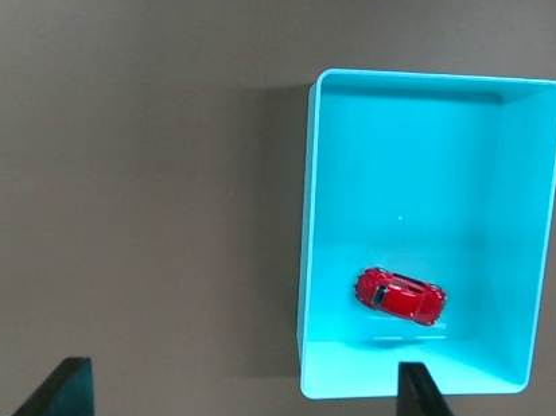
Determine the physical width of the glossy red car. I need it in centimeters. Answer: 4.3 centimetres
Length of the glossy red car (longest side) (centimeters)? Answer: 9.1 centimetres
Quick one: depth of the blue box (centimeters)? Answer: 56.8 centimetres
Distance of the glossy red car from the lens (centimeters)? Answer: 52.7 centimetres
